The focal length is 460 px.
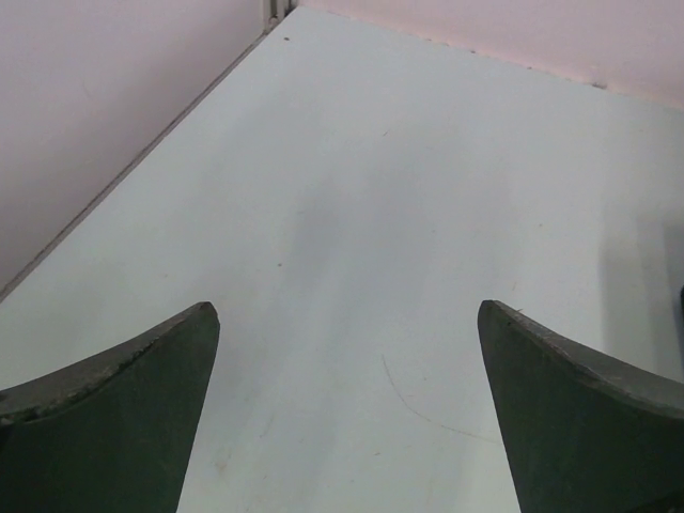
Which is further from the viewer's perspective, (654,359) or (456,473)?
(654,359)

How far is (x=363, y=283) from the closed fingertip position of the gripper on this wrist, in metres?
0.168

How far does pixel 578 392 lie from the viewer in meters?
0.083

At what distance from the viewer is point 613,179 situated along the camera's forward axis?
15.62 inches

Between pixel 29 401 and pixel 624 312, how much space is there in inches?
13.67

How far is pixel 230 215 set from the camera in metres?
0.344

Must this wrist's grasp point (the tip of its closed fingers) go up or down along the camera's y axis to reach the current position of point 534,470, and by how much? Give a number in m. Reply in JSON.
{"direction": "down", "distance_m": 0.031}

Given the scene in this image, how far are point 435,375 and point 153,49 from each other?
33.7 centimetres

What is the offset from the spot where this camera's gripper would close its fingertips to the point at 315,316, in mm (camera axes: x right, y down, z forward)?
(-17, 21, 149)

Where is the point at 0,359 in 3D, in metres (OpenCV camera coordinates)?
(-0.198, 0.060, 0.268)

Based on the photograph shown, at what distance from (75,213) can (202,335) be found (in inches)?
11.31

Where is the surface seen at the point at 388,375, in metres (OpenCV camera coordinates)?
(0.028, 0.072, 0.278)

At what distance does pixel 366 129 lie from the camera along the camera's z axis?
0.412 metres

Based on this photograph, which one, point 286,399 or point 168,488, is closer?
point 168,488

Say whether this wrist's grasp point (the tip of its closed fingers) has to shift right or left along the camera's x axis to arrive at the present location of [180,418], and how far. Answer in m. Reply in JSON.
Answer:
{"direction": "left", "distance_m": 0.042}

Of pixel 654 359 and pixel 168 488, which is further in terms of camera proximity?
pixel 654 359

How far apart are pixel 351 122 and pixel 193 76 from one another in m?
0.160

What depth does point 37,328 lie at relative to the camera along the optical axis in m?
0.281

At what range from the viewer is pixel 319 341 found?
0.288 m

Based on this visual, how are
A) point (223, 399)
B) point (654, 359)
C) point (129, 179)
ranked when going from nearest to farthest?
point (223, 399) → point (654, 359) → point (129, 179)

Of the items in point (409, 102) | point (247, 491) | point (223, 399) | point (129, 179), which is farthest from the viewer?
point (409, 102)

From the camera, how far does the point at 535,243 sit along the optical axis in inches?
13.70

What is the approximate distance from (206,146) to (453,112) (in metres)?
0.229

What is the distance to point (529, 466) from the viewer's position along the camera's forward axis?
10.6 cm

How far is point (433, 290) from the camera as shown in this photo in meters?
0.317

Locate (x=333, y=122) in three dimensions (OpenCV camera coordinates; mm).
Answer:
(-7, -121, 416)

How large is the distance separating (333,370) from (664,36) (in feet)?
1.434
